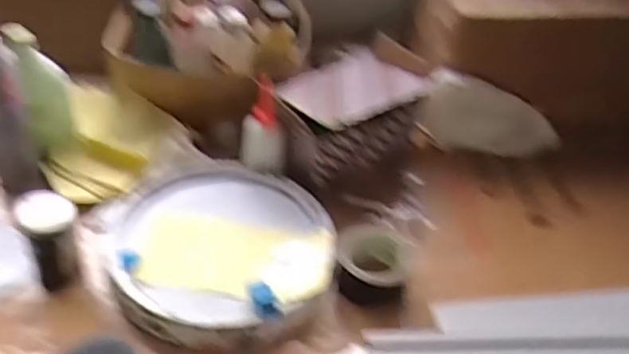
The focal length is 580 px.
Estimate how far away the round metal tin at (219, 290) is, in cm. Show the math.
Edge pixels: (106, 228), (334, 228)
True size ≈ 30.6 cm
Size in the image = 334 - 106 = 228 px
Depth = focal length * true size / size in the image = 580 * 30.6 / 228 = 77.8 cm
